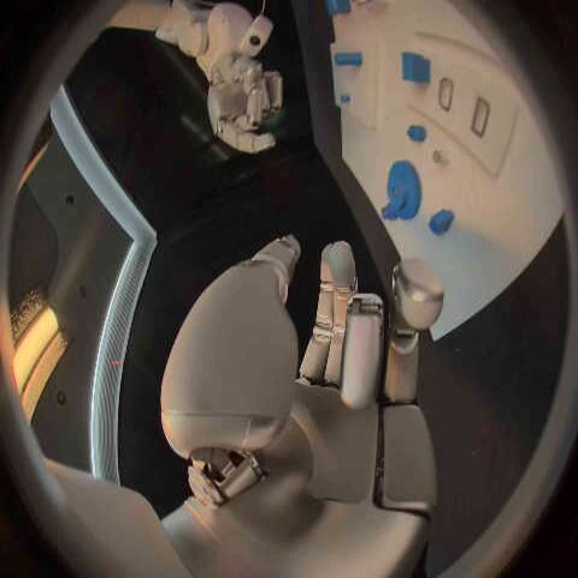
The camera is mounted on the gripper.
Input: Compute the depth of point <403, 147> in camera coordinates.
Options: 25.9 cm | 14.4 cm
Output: 14.4 cm
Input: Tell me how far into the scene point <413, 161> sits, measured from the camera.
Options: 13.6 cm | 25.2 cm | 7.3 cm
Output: 13.6 cm
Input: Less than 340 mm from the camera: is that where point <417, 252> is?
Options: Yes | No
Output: Yes
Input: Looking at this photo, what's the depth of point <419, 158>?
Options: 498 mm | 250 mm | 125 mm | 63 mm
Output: 125 mm
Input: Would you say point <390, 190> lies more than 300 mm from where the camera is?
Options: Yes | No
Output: No
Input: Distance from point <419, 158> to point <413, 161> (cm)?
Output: 1.2 cm
